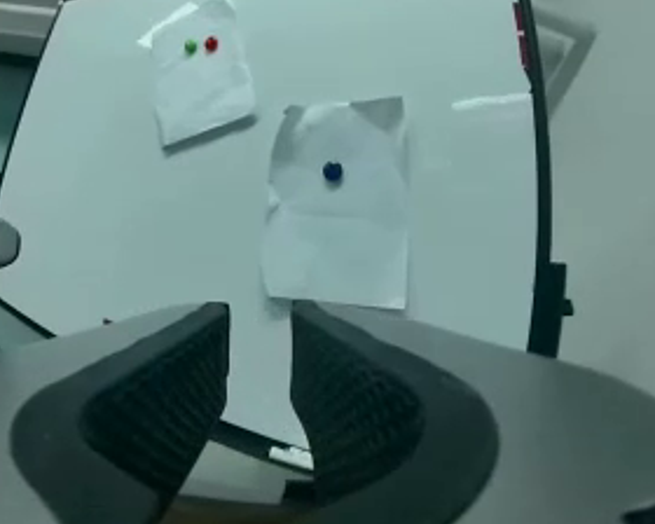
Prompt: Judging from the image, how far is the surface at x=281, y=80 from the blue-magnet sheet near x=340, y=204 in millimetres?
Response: 239

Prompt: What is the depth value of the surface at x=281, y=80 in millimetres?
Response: 541

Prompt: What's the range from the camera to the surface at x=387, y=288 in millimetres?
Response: 515

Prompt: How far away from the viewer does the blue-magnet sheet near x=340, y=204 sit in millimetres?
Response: 527

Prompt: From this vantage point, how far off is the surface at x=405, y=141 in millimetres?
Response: 507

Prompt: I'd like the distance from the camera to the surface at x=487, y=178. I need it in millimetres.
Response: 488

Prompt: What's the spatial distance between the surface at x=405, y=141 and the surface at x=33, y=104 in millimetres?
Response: 934

